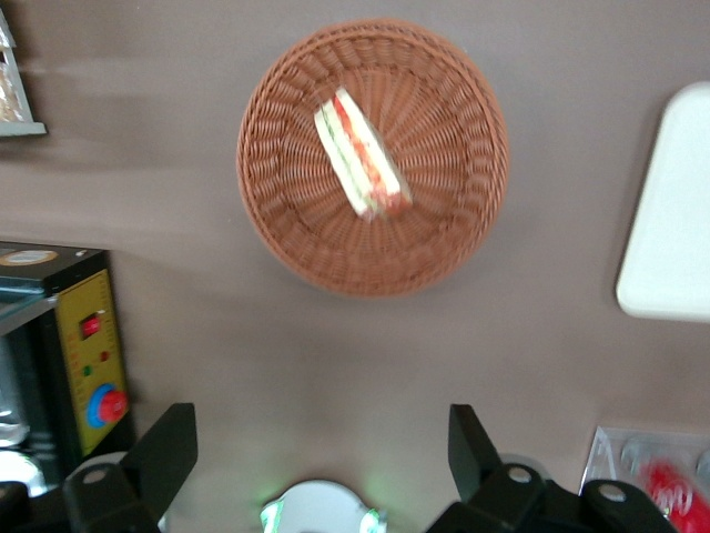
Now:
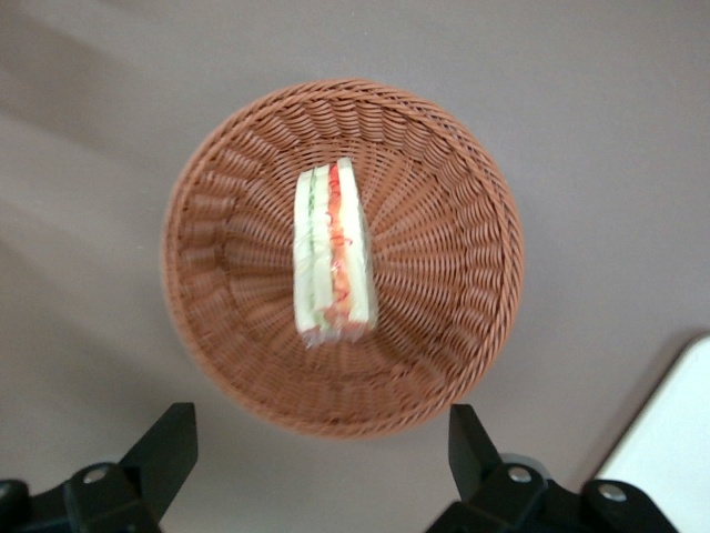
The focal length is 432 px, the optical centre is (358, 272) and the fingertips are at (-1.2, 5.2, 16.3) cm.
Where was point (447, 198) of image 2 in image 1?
[426, 83]
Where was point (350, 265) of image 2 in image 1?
[374, 159]
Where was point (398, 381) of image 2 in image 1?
[447, 233]
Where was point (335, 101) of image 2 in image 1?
[316, 51]
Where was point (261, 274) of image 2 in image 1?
[318, 201]
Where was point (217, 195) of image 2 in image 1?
[265, 158]
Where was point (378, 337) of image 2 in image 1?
[419, 209]
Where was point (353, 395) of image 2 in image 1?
[418, 257]
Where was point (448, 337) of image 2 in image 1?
[469, 186]
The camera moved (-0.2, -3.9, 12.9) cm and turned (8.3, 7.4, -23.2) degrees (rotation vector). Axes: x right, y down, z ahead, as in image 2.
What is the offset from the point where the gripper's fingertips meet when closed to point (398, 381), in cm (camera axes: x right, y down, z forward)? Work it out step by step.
Same point in image 1: (447, 233)
Lens distortion: small
Without the rotation = (447, 233) rotated by (-8.3, -7.4, 23.2) degrees = (387, 321)
Disparity in y = 321 - 381 = -60 px
Pixels from centre = 321 - 272 = 49 px
Depth = (focal length × move down - pixels from centre × move ahead) / disparity = (432 × (-3.9) - 49 × 12.9) / (-60) = (-1684.8 - 632.1) / (-60) = -2316.9 / (-60) = 38.6 cm
Right of the camera = (x - centre x) × depth / focal length = (398 - 358) × 38.6 / 432 = 3.6 cm
Down from the camera = (y - centre y) × depth / focal length = (381 - 272) × 38.6 / 432 = 9.7 cm
Offset = (right, down, depth) - fingertips = (3.6, 9.7, 38.6) - (-1.2, 5.2, 16.3) = (4.8, 4.5, 22.3) cm
Between the fingers? no
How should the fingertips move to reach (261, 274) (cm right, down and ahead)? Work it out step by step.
Same point in image 1: (318, 201)
Lens distortion: small
Without the rotation = (318, 201) rotated by (-8.3, -7.4, 23.2) degrees = (282, 241)
Disparity in y = 241 - 274 = -33 px
Pixels from centre = 241 - 272 = -31 px
Depth = (focal length × move down - pixels from centre × move ahead) / disparity = (432 × (-3.9) - (-31) × 12.9) / (-33) = (-1684.8 - (-399.9)) / (-33) = -1284.9 / (-33) = 38.9 cm
Right of the camera = (x - centre x) × depth / focal length = (261 - 358) × 38.9 / 432 = -8.7 cm
Down from the camera = (y - centre y) × depth / focal length = (274 - 272) × 38.9 / 432 = 0.2 cm
Offset = (right, down, depth) - fingertips = (-8.7, 0.2, 38.9) - (-1.2, 5.2, 16.3) = (-7.5, -5.0, 22.6) cm
Between the fingers? no
